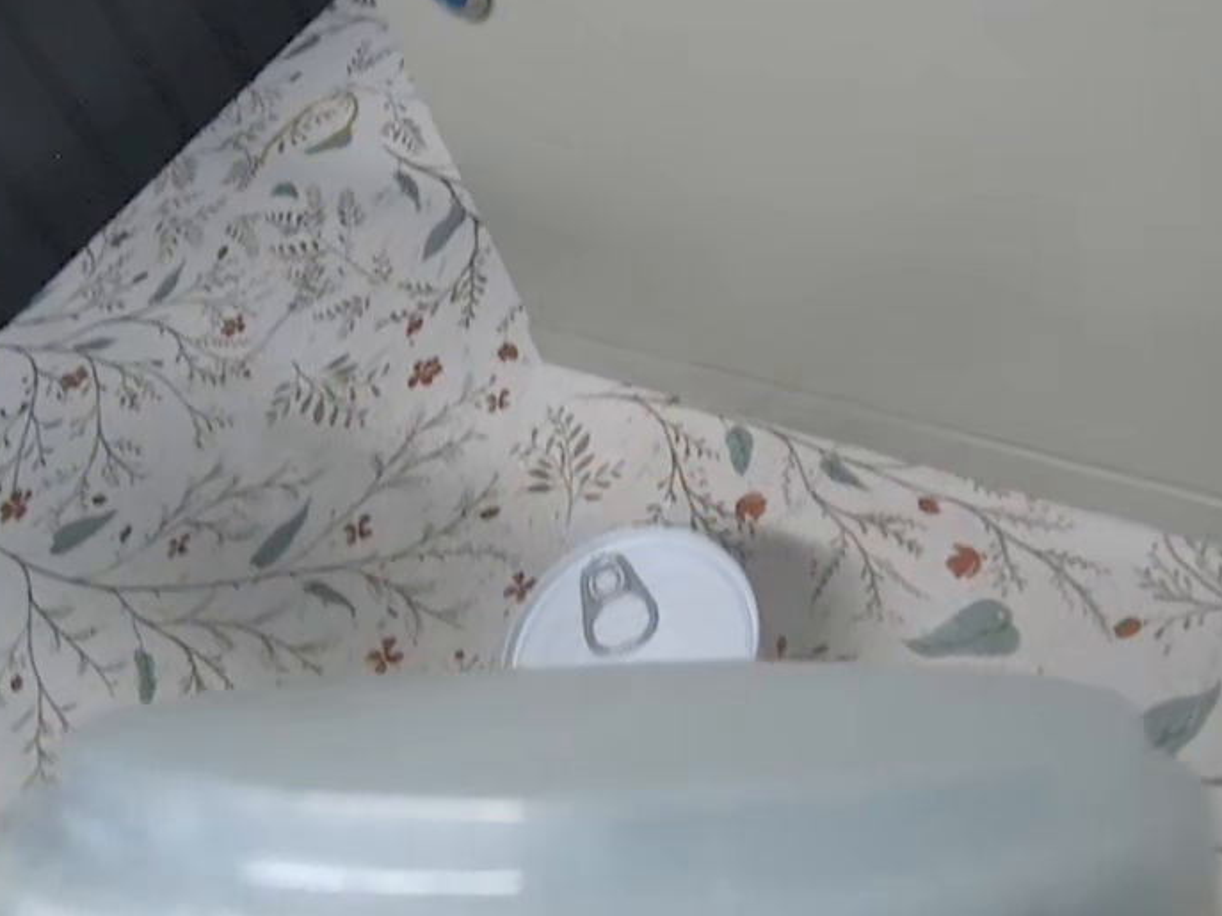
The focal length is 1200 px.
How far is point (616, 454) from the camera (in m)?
0.464
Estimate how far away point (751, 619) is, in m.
0.322
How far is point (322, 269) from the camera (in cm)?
60.1
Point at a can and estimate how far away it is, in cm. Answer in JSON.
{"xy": [646, 591], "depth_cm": 34.3}
